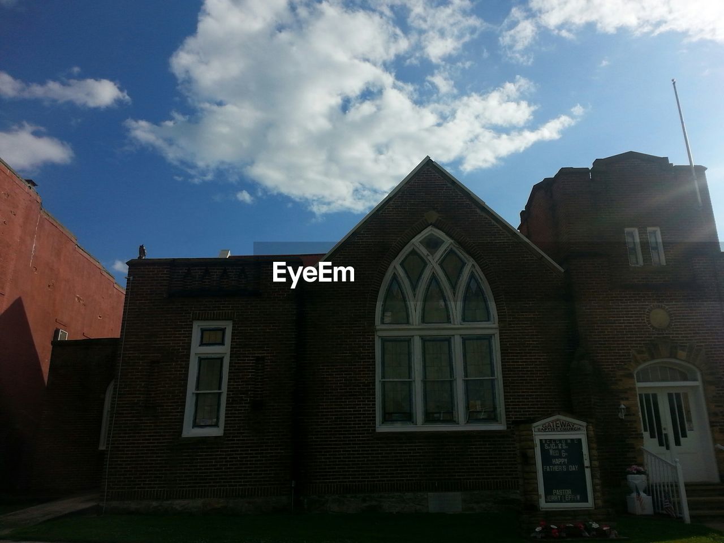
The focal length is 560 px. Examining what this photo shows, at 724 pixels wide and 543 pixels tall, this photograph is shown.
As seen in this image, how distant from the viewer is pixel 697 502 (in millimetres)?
11398

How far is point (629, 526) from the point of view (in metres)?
9.87

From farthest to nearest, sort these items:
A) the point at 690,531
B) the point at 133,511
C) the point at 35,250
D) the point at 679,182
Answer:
the point at 35,250
the point at 679,182
the point at 133,511
the point at 690,531

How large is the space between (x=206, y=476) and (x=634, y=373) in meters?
9.87

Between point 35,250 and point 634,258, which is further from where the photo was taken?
point 35,250

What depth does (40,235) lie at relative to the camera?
66.6ft

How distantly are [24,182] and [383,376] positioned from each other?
1501cm

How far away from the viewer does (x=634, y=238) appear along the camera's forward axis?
14.1 meters

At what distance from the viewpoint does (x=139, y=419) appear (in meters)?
12.5

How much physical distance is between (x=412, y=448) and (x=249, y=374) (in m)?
4.02

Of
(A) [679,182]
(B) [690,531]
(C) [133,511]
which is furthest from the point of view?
(A) [679,182]

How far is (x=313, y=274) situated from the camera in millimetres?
13398

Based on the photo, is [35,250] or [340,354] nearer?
[340,354]

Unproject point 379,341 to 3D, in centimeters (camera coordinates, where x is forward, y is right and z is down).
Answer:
(1309, 40, 165)

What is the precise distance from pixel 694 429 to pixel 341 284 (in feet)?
28.5

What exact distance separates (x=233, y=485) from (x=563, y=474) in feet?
22.3

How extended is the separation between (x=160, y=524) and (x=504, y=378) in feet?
25.4

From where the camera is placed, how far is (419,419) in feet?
41.2

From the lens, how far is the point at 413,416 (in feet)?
41.4

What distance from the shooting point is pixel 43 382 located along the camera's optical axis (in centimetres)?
2016

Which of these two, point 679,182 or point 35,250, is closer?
point 679,182

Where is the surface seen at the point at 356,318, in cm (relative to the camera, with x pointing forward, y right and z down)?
(1312, -13, 109)

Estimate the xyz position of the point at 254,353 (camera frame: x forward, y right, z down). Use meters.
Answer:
(12.89, -2.48, 1.88)
